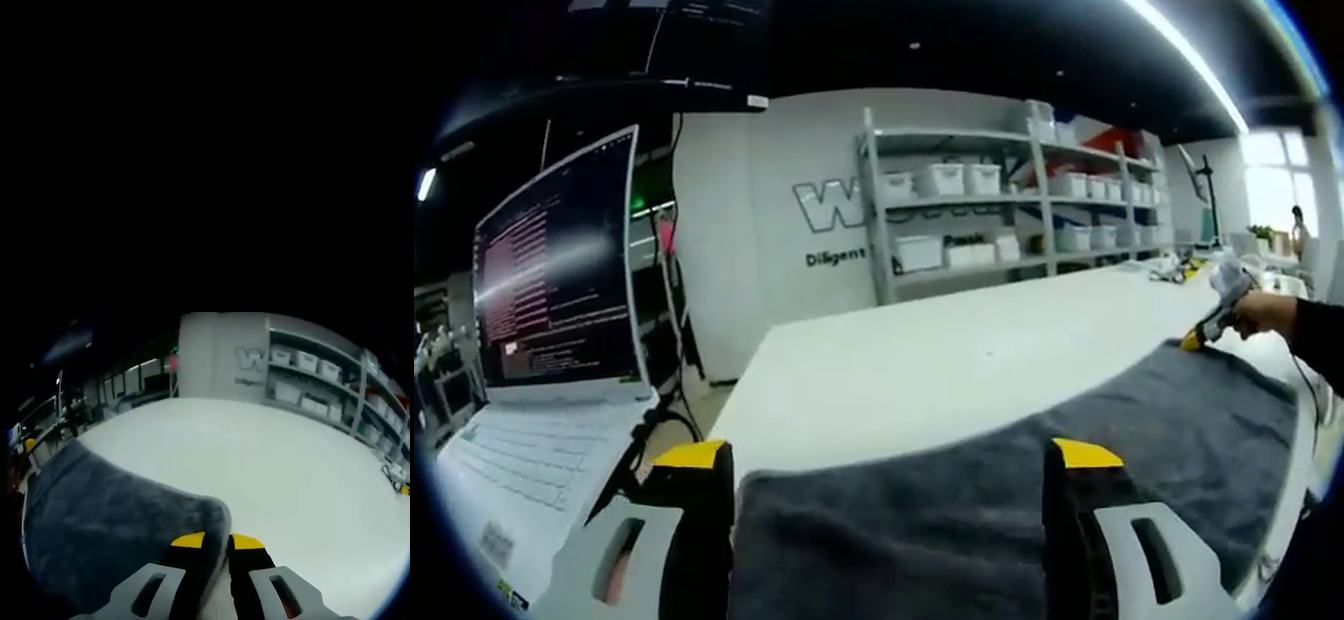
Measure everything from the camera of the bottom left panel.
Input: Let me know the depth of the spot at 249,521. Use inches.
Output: 5.3 in.
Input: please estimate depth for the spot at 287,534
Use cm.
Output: 11.7 cm.
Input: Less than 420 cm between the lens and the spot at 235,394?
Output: Yes.
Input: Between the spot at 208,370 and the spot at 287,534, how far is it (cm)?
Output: 258.0 cm.
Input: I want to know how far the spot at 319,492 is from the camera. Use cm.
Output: 16.3 cm.
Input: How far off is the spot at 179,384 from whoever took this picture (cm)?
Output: 221.0 cm.
